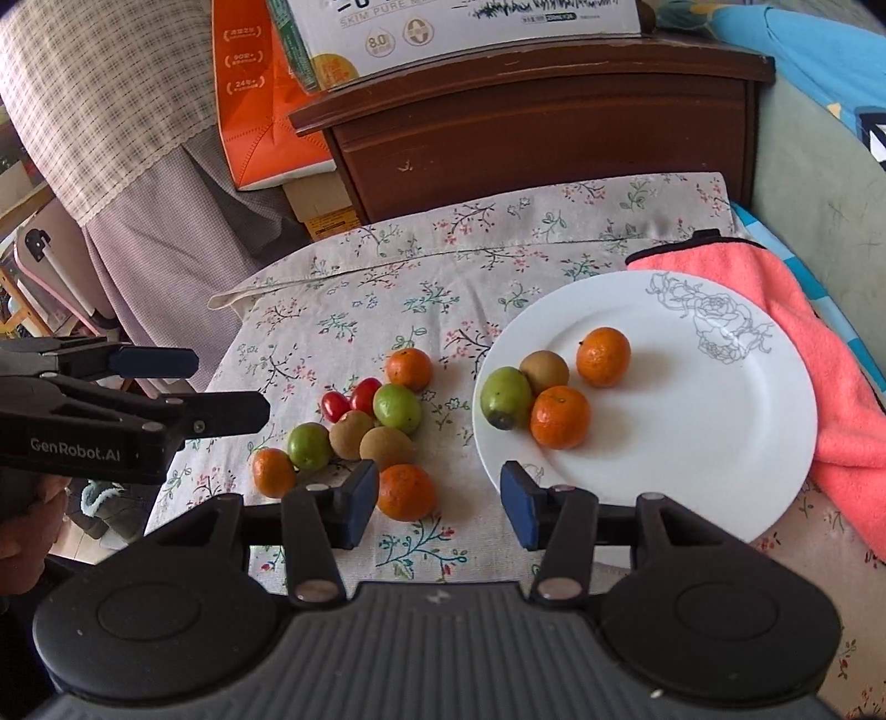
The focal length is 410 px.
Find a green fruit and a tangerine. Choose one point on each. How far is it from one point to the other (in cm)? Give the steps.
Green fruit: pixel (505, 396), depth ≈ 20.9 cm
Tangerine: pixel (561, 411), depth ≈ 19.7 cm
Offset across the image ≈ 2.7 cm
Depth offset = 20.9 − 19.7 = 1.2 cm
Distance = √(offset across the image² + depth offset²) = √(2.7² + 1.2²) = 3.0 cm
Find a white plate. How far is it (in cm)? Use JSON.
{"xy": [709, 421], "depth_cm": 18.9}
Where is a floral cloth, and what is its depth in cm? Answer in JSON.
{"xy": [438, 281], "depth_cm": 36.0}
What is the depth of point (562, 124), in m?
0.328
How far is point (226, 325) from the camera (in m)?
0.608
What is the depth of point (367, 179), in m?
0.401
